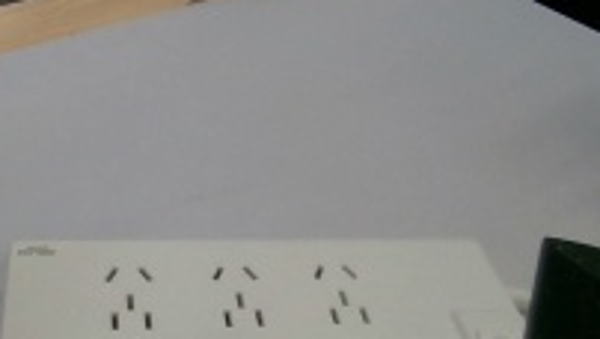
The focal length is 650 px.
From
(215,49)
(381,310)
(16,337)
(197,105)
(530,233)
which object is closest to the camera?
(16,337)

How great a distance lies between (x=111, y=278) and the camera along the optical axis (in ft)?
0.809

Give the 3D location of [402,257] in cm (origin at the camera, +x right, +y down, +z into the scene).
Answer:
(4.4, 4.0, 29.9)

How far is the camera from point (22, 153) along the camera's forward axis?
1.075 feet

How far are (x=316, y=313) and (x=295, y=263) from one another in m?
0.027

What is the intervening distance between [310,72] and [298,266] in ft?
0.680

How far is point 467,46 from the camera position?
53.7 centimetres

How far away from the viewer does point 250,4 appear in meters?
0.522

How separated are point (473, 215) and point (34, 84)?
0.265 meters

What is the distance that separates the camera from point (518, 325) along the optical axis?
27.9 centimetres

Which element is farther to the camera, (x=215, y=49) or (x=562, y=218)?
(x=215, y=49)

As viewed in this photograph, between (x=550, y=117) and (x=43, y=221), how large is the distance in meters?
0.346

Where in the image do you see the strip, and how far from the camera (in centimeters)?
(256, 334), 24.4 centimeters

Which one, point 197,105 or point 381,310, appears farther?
point 197,105

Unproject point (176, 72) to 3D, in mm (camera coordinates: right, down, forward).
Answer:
(-81, -63, 421)

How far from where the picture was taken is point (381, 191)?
372mm

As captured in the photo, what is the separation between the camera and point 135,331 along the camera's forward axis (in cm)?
23.1

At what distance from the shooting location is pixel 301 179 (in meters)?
0.364
